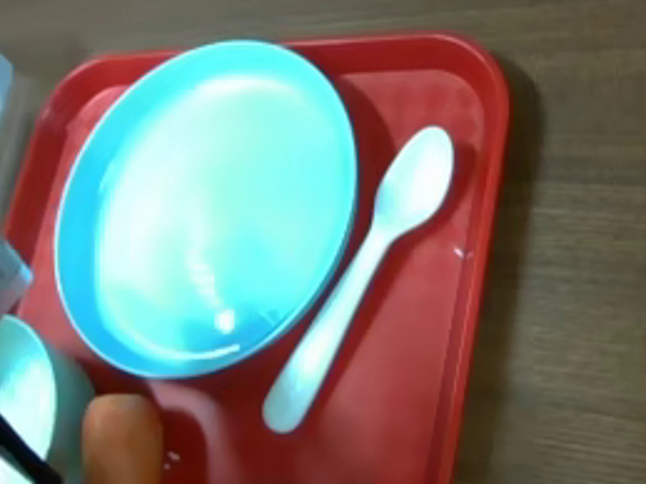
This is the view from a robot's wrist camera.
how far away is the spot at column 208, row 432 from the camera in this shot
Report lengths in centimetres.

Looks like 39.9 cm.

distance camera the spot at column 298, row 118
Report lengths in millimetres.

About 427 mm.

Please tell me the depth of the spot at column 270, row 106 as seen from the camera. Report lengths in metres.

About 0.440 m from the camera.

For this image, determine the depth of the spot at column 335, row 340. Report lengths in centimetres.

Looks like 37.4 cm.

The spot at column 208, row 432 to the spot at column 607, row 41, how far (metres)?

About 0.267 m apart.

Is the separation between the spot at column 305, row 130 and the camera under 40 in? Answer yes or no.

Yes

